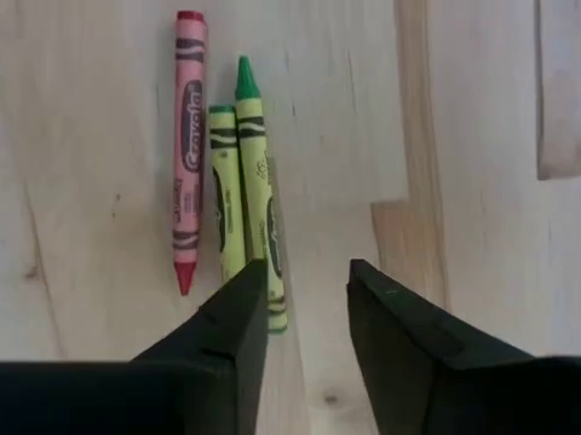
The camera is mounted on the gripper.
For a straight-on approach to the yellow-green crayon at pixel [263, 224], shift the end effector 1.6 centimetres left and 0.6 centimetres up.
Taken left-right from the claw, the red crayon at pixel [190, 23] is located 3.7 centimetres left.
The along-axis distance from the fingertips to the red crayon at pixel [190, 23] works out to 3.7 centimetres.
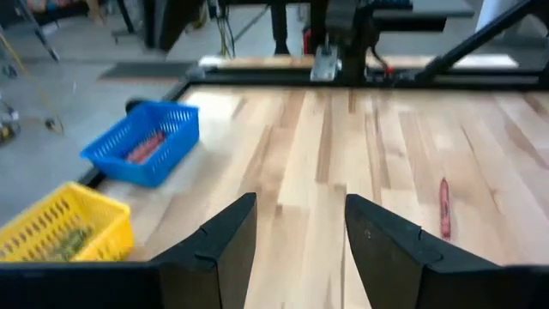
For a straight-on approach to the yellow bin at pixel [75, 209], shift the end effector 26.1 centimetres left and 12.1 centimetres down.
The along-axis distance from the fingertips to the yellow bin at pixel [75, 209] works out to 20.1 centimetres.
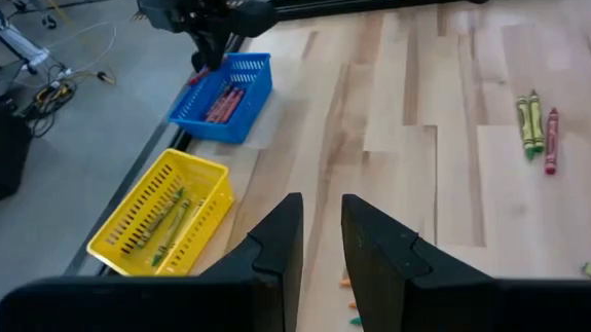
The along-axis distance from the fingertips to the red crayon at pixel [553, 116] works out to 26.8 centimetres.
